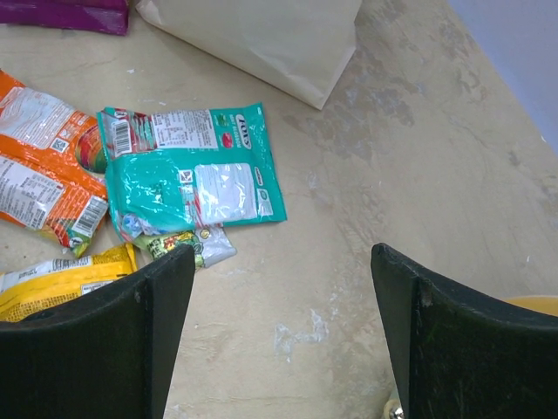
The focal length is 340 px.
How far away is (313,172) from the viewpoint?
39.7 cm

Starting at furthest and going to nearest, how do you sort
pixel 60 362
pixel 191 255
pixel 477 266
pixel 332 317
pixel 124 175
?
pixel 477 266
pixel 332 317
pixel 124 175
pixel 191 255
pixel 60 362

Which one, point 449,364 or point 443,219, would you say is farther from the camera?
point 443,219

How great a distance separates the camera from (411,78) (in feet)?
1.533

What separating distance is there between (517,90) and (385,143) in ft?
0.803

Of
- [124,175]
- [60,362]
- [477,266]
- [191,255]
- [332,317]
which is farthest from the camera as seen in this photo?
[477,266]

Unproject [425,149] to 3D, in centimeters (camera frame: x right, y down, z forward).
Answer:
(18.1, -8.2, 43.7)

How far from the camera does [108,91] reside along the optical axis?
0.378 metres

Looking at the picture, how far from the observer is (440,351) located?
8.5cm

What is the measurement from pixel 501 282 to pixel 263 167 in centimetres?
31.2

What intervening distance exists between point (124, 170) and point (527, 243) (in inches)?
18.58

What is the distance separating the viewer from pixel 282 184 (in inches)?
15.18

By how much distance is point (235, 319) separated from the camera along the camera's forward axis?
0.335 metres

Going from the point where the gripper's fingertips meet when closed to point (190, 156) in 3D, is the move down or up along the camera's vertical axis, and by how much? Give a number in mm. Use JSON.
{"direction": "up", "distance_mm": 72}

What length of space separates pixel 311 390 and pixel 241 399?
6.8cm

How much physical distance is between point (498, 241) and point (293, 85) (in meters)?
0.313

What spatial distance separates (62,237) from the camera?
12.04 inches

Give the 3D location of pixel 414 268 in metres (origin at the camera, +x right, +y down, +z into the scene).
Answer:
(0.042, 0.018, 0.111)

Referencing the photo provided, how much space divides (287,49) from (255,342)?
29.6 cm

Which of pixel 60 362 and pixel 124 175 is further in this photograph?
pixel 124 175

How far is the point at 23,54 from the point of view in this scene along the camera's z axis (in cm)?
37.2

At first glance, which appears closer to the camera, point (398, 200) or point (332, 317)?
point (332, 317)

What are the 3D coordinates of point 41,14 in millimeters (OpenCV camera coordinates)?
(-267, -218, 371)

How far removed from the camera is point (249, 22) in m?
0.332

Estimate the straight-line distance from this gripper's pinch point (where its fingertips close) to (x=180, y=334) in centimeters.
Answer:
5.3

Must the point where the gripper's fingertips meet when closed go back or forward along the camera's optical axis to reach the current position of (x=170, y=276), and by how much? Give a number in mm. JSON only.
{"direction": "back", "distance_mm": 31}

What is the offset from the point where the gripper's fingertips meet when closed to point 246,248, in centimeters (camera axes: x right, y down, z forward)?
(-3.9, 2.0, 20.8)
